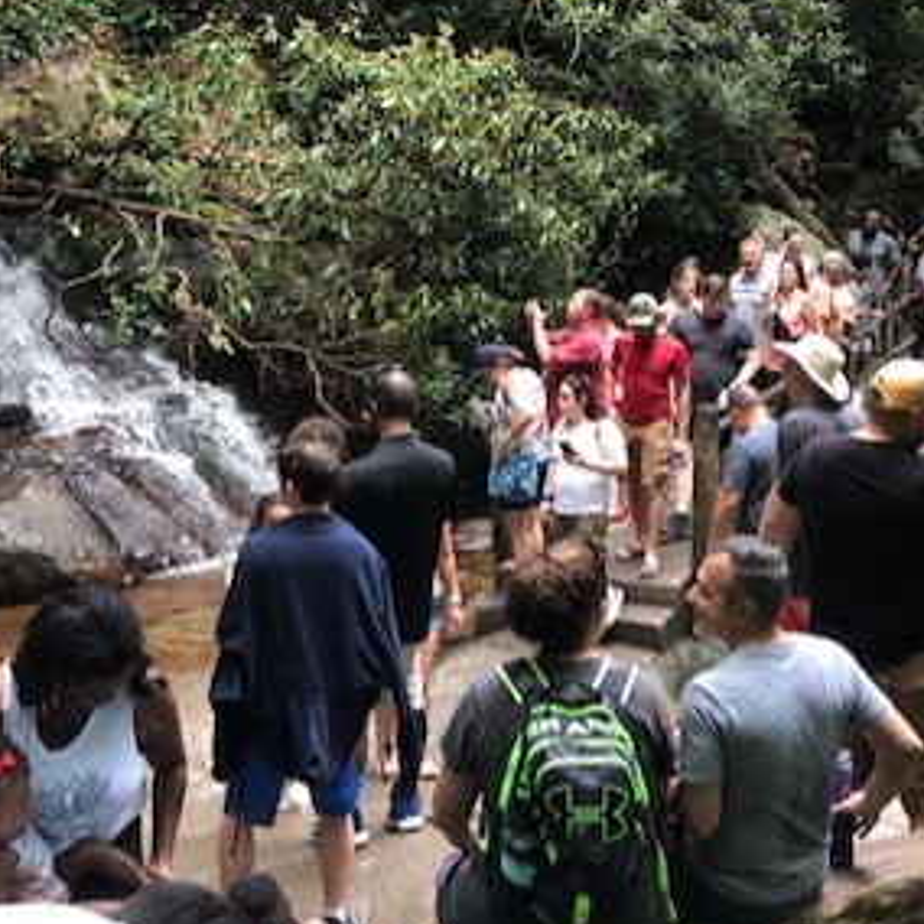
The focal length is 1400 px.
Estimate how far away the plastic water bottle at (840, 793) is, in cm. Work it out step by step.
Edges: (848, 747), (842, 870)
Actual span ~ 38.5 cm
Span in the image = sqrt((848 - 842)**2 + (870 - 747)**2) = 123 px
Distance = focal length * actual span / span in the image = 1400 * 38.5 / 123 = 438.2 cm
